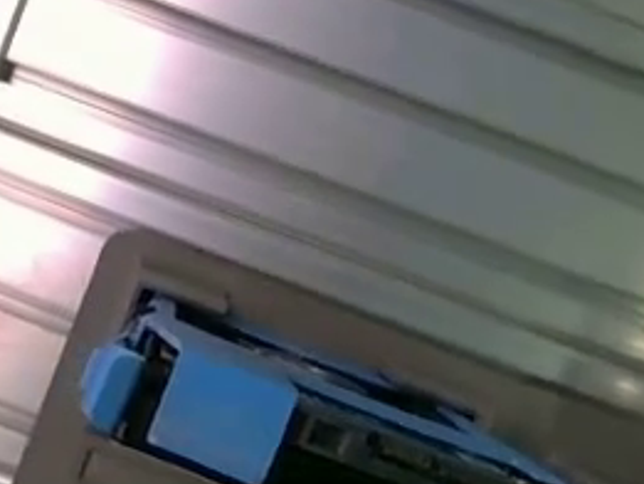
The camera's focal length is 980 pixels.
closer: the spot at pixel 368,300 or the disk at 359,448:
The disk at 359,448
range the disk at 359,448 to the spot at pixel 378,132:
6.9 inches
camera range to the spot at pixel 378,132:
14.5 inches
